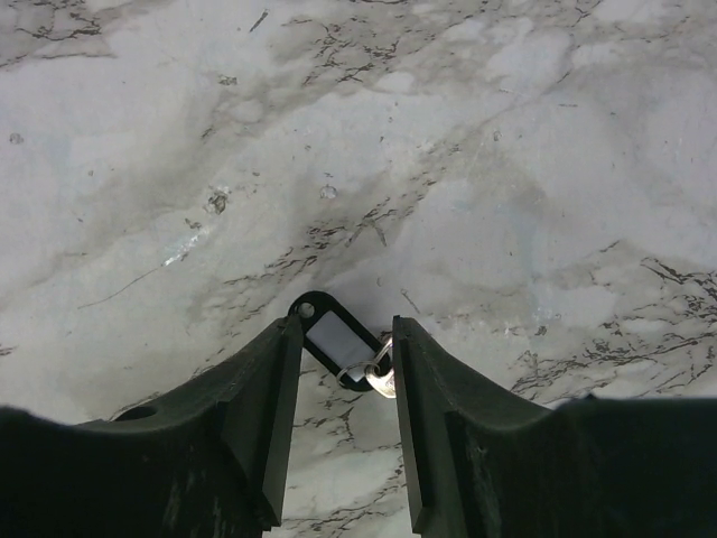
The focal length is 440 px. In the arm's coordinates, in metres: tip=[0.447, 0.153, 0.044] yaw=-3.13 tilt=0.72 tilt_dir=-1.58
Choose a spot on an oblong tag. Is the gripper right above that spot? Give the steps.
Oblong tag: pixel (332, 339)
Going straight down, the gripper lands at: (346, 313)
Error right in the picture ~ -0.006 m
Error up in the picture ~ -0.010 m
Picture right, in the arm's axes = (cos(yaw), sin(yaw)) = (cos(-3.13), sin(-3.13)) = (-1.000, -0.012)
Picture up, in the arm's axes = (-sin(yaw), cos(yaw)) = (0.012, -1.000)
Move = error right * picture right + error up * picture up = -0.006 * (-1.000, -0.012) + (-0.010) * (0.012, -1.000) = (0.006, 0.010) m
Goal = tip + move = (0.447, 0.153) + (0.006, 0.010) = (0.453, 0.163) m
Length of the move = sqrt(0.006**2 + 0.010**2) = 0.012 m
Lined up (within 0.02 m)? 0.012 < 0.02, so yes
